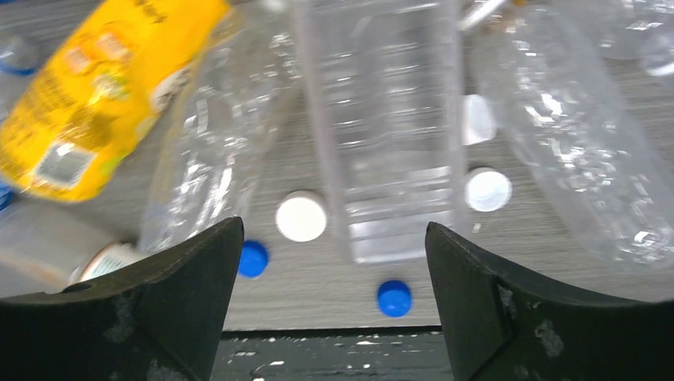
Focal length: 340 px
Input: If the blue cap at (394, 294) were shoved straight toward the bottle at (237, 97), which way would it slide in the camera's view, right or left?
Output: Left
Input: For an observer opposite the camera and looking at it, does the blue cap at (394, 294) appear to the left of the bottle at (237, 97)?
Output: Yes
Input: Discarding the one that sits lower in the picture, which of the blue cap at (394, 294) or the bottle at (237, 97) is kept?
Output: The bottle
